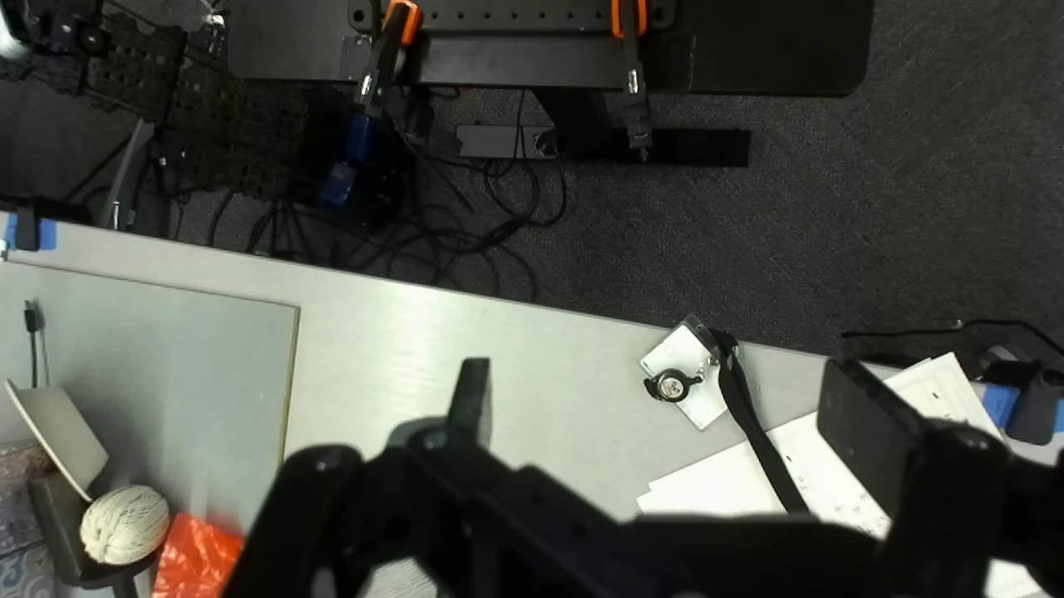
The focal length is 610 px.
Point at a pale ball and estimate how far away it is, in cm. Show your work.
Pixel: (125, 524)
Opposite edges: (112, 490), (139, 562)
Size in pixels = sqrt((139 - 112)**2 + (562 - 490)**2) = 77 px
Real size ~ 8.2 cm
Distance = focal length * real size / size in pixels = 610 * 8.2 / 77 = 65.0 cm
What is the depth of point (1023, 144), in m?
1.137
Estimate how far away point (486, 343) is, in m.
0.609
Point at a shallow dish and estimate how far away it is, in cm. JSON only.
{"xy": [61, 431], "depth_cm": 63.6}
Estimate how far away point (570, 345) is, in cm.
59.1
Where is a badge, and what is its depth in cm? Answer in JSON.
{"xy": [683, 355], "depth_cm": 56.4}
